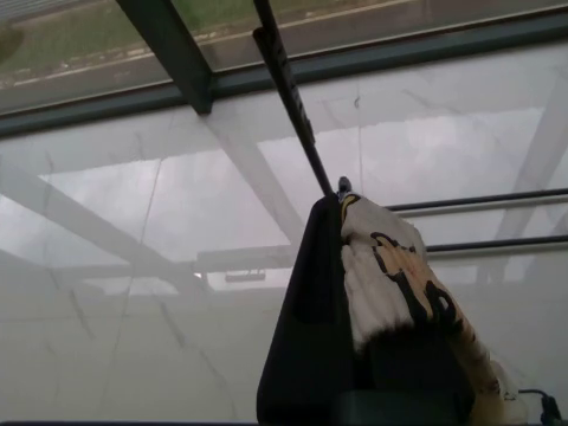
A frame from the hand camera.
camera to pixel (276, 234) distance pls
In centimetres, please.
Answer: About 129.6 centimetres from the camera.
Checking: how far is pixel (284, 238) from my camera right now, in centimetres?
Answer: Approximately 128.0 centimetres.
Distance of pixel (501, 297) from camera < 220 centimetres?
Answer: Yes.
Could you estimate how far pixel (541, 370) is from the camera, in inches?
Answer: The depth is 35.4 inches.
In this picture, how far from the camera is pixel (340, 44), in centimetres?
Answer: Roughly 149.6 centimetres.
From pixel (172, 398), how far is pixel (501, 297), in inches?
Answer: ~38.2 inches
